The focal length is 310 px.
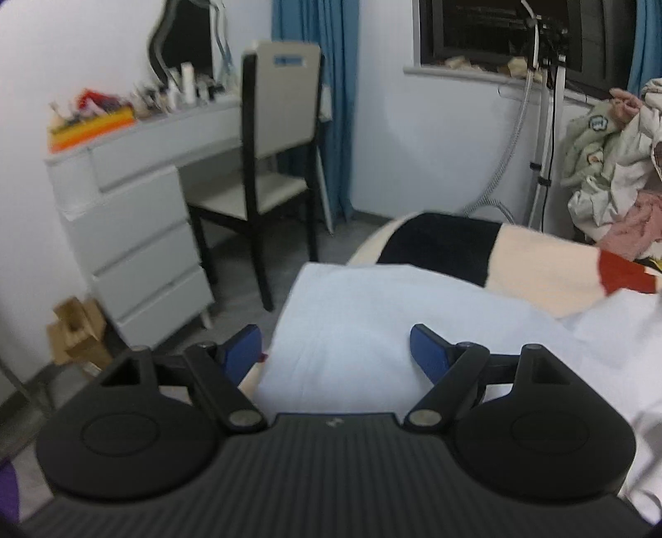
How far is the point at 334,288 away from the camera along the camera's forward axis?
0.17 m

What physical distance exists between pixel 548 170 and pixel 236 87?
1.39 metres

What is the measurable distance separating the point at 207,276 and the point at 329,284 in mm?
1201

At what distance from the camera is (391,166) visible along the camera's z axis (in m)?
1.51

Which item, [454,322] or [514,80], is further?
[514,80]

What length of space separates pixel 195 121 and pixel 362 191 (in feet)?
3.42

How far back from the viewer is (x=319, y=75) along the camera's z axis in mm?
938

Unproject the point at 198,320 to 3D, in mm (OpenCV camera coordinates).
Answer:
(-536, 248, 1092)

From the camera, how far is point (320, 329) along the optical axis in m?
0.15

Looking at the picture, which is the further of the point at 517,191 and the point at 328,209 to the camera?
the point at 328,209

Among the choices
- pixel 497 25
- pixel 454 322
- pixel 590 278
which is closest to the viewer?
pixel 454 322

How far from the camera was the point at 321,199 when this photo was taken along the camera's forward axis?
154.9cm

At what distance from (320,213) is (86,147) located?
4.013 ft

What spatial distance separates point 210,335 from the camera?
103.8 cm

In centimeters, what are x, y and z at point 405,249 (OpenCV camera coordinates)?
(5.9, -0.7, 26.1)

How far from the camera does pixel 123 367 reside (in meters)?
0.07

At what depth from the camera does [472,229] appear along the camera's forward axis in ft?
0.95

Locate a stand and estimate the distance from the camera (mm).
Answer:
(546, 123), 806 mm
